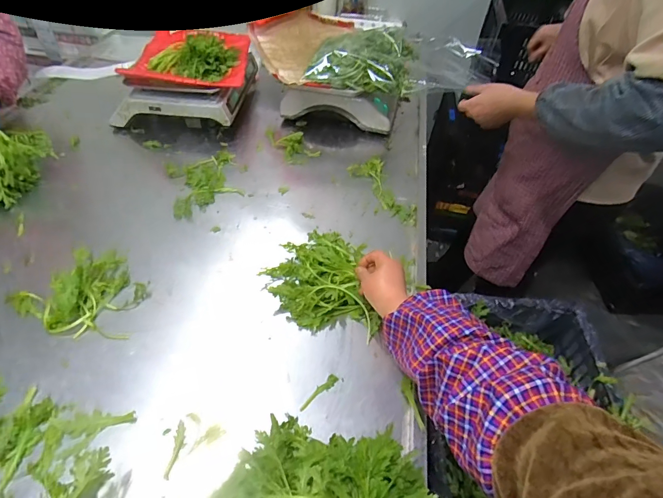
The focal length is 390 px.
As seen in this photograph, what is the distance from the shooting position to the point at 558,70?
2.489 ft

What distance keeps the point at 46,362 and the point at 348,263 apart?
1.573 feet

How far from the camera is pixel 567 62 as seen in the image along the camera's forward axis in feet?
2.400

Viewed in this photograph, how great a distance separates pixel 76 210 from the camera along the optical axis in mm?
785

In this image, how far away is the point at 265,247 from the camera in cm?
74.3

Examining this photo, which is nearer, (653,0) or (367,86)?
(653,0)

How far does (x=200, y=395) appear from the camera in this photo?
1.803 ft

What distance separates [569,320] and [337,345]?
533 millimetres

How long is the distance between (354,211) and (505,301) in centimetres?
37.5

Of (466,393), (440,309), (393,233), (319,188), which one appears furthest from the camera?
(319,188)

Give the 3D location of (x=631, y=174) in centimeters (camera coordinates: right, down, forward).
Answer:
(60.4, -14.9, 78.7)

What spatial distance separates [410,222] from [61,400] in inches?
25.64

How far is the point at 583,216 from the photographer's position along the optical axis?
5.674 ft

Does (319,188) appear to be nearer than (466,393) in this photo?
No

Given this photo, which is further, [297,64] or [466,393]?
[297,64]

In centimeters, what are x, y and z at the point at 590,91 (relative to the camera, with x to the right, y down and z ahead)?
(40.3, -24.5, 60.8)

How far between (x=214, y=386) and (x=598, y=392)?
70.1cm

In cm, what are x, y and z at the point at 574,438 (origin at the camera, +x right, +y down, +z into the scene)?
(16.0, 12.5, 25.7)

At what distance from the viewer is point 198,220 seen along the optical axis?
2.567ft

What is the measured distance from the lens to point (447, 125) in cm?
160.9

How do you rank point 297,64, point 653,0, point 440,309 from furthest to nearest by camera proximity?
point 297,64, point 653,0, point 440,309

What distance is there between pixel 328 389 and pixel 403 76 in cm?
74.4

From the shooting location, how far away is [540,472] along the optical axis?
244 millimetres
